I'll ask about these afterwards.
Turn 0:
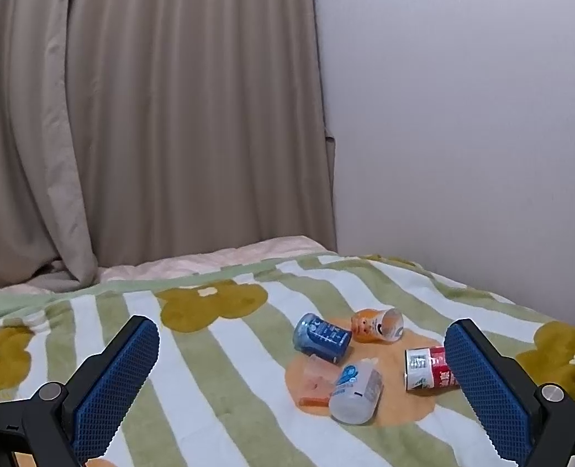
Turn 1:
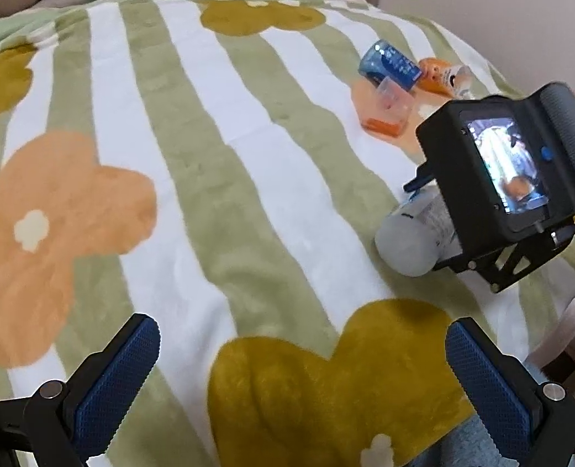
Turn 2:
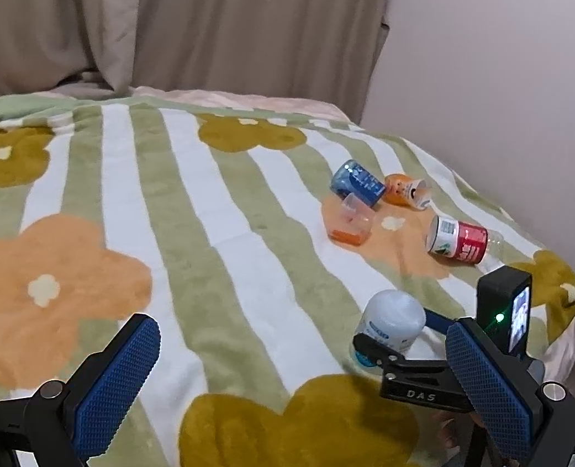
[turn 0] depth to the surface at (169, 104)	102.1 cm
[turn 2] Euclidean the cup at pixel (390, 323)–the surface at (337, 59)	119.8 cm
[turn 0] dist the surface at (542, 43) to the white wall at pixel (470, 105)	24.4 cm
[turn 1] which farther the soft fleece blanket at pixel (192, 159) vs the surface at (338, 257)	the soft fleece blanket at pixel (192, 159)
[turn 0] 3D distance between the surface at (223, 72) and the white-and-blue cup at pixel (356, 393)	106.1 cm
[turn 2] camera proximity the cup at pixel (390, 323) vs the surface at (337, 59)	the cup at pixel (390, 323)
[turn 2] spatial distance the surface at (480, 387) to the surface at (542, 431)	3.1 cm
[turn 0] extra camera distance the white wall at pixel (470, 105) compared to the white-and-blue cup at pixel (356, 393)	34.6 cm
